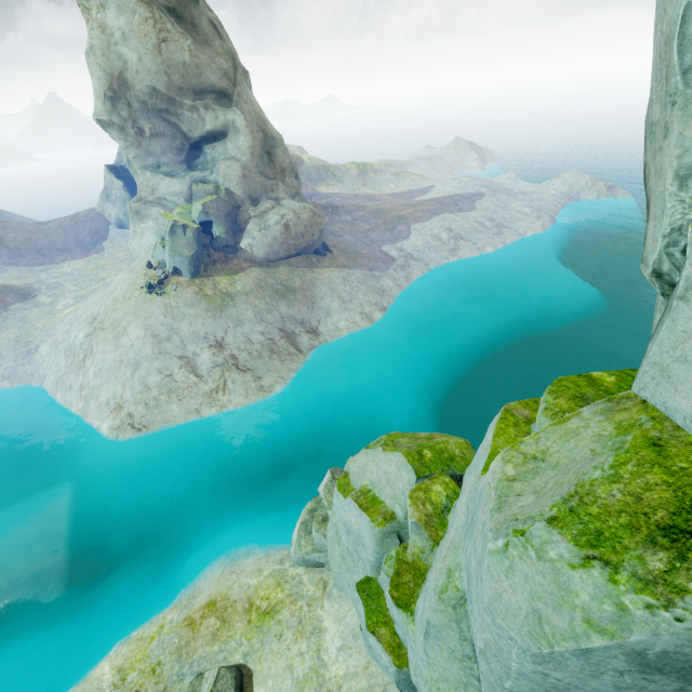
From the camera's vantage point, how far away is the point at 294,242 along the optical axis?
3162cm

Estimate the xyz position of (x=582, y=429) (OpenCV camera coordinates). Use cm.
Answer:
(198, 70, 290)

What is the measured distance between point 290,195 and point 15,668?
118ft

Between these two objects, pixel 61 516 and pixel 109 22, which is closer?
pixel 61 516

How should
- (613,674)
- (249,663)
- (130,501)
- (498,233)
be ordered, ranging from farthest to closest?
(498,233), (130,501), (249,663), (613,674)

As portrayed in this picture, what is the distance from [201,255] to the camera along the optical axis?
28.9 meters

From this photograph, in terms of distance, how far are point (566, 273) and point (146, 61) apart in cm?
4524

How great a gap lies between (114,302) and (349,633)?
1092 inches

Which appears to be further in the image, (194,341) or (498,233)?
(498,233)

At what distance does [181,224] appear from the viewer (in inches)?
1052

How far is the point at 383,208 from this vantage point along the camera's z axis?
160 ft

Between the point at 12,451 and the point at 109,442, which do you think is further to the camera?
the point at 12,451

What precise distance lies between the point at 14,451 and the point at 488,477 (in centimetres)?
3568

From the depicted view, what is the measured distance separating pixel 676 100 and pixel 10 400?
40215 mm

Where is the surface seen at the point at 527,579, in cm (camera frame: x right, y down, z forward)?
(123, 158, 234)

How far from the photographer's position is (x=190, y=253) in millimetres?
27141

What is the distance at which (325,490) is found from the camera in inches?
559

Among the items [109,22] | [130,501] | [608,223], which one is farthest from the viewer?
[608,223]

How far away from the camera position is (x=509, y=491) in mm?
3043

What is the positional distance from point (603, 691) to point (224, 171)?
35937mm

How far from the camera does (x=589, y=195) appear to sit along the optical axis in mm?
55062

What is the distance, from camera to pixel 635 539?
2.03 meters

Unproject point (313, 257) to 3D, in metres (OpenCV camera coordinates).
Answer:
(-3.20, -8.56, 33.62)
